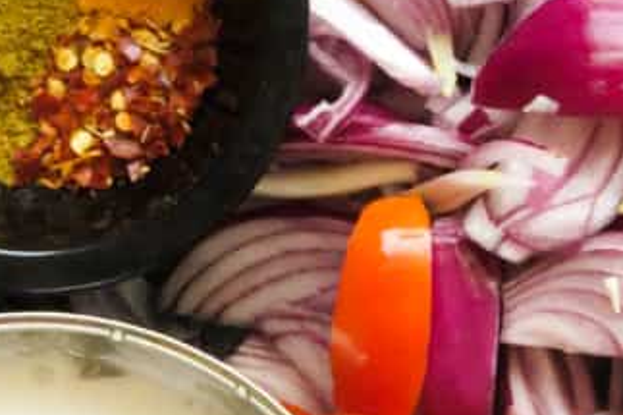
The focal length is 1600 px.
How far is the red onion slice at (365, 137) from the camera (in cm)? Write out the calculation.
Opposite edges: (290, 137), (472, 146)
Real size ≈ 3.1 cm
Size in pixels = √((472 − 290)² + (146 − 137)²) = 182 px
Depth = focal length × real size / size in pixels = 1600 × 3.1 / 182 = 27.3 cm
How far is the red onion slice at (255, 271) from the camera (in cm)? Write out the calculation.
Opposite edges: (170, 277), (339, 276)
Real size ≈ 3.0 cm
Size in pixels = √((339 − 170)² + (277 − 276)²) = 169 px
Depth = focal length × real size / size in pixels = 1600 × 3.0 / 169 = 28.4 cm
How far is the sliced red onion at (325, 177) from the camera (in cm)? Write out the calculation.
Opposite edges: (257, 184), (416, 177)
Real size ≈ 2.7 cm
Size in pixels = √((416 − 257)² + (184 − 177)²) = 159 px
Depth = focal length × real size / size in pixels = 1600 × 2.7 / 159 = 27.2 cm
